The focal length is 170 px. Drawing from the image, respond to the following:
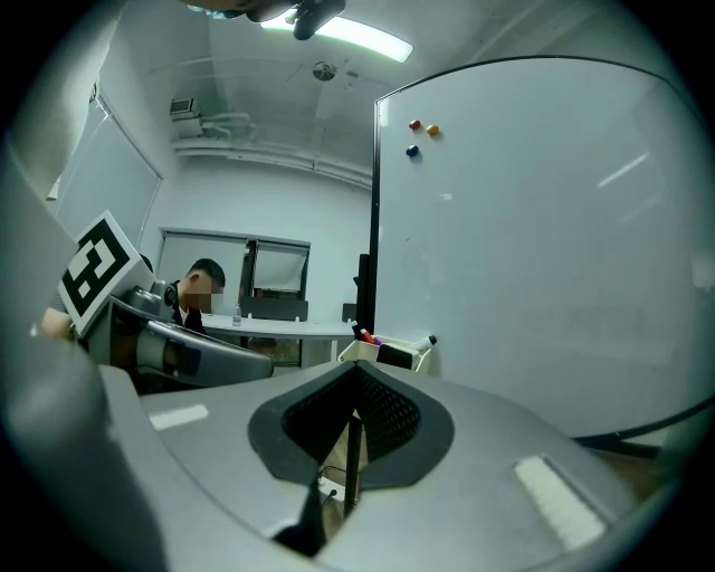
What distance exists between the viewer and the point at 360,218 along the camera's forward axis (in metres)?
2.393

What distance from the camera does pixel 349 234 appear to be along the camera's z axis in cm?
232.8

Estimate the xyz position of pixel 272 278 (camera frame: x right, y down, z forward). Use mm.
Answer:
(-1185, -33, 2162)

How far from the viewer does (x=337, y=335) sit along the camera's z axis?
1.559m

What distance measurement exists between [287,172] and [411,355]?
266.0 cm

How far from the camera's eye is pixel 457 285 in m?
0.240

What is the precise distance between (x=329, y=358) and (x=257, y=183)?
2.507 meters

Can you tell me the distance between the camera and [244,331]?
1225 millimetres

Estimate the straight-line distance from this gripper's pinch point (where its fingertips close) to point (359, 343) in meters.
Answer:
0.182

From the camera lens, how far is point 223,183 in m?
1.730

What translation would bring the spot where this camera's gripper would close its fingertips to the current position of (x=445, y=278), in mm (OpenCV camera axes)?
(146, -57, 147)

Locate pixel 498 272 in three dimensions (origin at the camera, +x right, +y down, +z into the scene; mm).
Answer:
(204, -13, 204)

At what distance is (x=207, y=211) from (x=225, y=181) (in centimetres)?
47.8

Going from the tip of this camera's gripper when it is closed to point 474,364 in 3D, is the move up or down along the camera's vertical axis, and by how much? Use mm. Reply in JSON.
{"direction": "down", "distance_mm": 71}

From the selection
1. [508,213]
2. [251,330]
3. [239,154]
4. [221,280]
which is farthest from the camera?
[239,154]

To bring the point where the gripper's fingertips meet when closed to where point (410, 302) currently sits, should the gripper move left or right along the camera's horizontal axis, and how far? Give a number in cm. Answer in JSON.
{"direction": "right", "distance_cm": 9.8}

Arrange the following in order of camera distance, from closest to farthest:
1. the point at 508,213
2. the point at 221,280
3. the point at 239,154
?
the point at 508,213
the point at 221,280
the point at 239,154

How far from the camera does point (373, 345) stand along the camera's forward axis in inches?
10.41

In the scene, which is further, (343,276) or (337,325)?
(343,276)

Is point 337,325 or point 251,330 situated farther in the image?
point 337,325

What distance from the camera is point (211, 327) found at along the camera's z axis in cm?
112.3

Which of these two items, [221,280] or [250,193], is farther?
[250,193]

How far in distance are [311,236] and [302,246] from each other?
195 mm

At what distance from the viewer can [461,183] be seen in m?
0.247

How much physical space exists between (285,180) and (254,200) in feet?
1.665

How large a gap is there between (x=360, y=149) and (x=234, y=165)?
1.854 meters

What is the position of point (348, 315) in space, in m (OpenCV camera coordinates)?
(-0.137, 0.445, 2.145)
